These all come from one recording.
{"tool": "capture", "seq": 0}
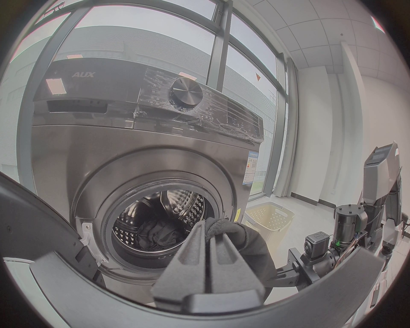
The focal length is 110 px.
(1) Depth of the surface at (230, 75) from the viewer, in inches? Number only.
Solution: 39.2
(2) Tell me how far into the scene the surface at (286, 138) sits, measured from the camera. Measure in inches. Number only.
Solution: 67.2
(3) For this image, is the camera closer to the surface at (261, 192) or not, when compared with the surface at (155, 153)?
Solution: No.
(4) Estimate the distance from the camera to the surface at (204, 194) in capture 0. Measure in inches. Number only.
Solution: 10.5
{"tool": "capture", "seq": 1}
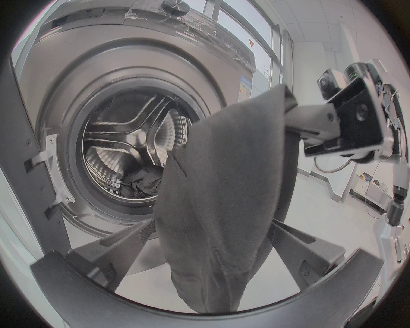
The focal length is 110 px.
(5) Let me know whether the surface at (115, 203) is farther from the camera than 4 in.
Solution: Yes.
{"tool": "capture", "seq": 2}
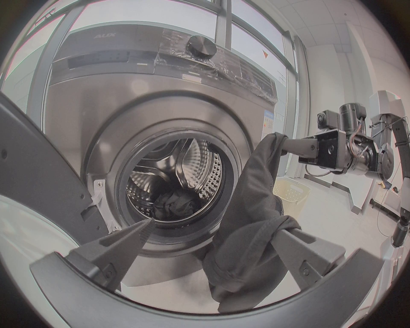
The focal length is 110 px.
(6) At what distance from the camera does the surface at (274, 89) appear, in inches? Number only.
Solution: 11.4
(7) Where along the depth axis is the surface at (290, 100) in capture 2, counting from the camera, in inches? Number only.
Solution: 55.3
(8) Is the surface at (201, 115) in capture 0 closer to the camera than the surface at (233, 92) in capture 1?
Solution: Yes.
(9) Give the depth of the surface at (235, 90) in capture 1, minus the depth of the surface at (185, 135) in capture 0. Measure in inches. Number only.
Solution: 2.4
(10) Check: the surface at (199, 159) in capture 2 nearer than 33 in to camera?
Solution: Yes.
